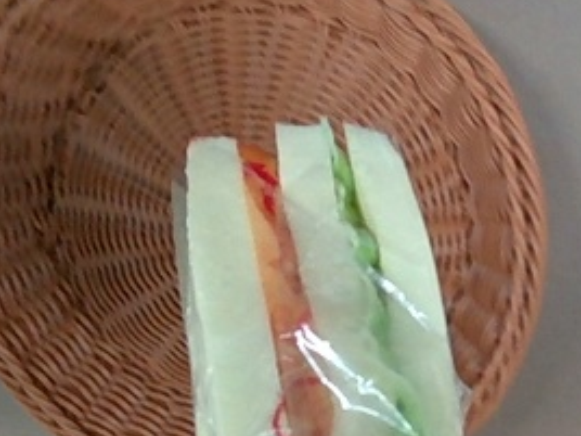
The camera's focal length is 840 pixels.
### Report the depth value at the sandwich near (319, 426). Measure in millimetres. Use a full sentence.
The sandwich near (319, 426) appears at a camera distance of 131 mm.

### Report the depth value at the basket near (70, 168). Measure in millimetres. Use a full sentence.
The basket near (70, 168) appears at a camera distance of 463 mm.

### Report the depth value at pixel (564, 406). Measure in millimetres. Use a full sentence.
Pixel (564, 406) appears at a camera distance of 443 mm.

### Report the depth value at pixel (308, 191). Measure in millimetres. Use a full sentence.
Pixel (308, 191) appears at a camera distance of 154 mm.

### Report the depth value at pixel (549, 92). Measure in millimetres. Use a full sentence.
Pixel (549, 92) appears at a camera distance of 406 mm.

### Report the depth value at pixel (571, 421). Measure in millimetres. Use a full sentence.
Pixel (571, 421) appears at a camera distance of 444 mm.

